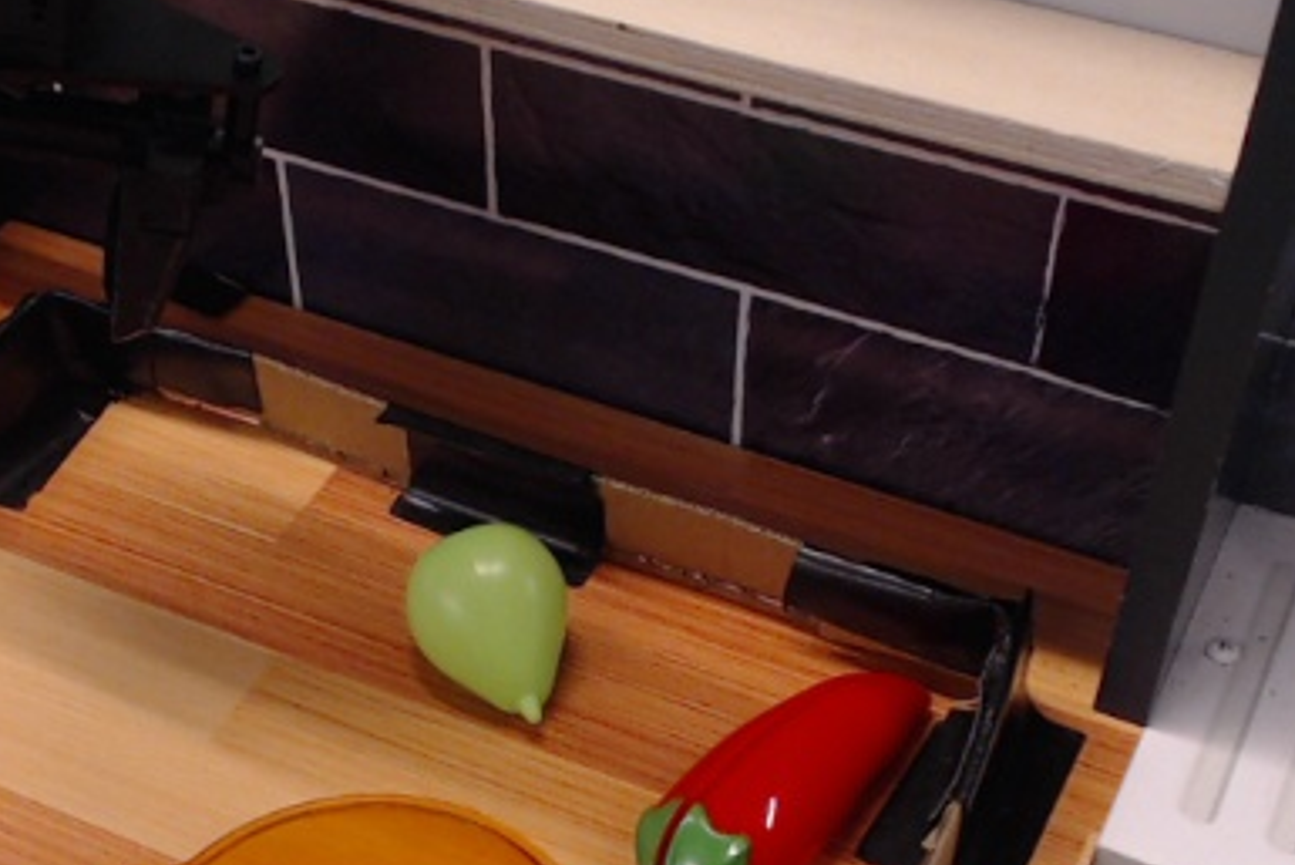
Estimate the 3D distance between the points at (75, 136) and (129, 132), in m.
0.010
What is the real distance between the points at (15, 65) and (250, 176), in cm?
5.1
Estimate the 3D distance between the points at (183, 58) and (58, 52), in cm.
2.4
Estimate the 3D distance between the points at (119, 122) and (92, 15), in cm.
2.1
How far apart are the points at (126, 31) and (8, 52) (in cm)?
2.5
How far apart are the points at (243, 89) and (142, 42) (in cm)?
2.1
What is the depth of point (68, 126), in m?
0.396
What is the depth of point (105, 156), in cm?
40.2
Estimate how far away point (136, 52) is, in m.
0.386
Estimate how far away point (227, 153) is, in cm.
40.1
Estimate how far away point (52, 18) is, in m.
0.369
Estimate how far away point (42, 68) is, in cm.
37.7
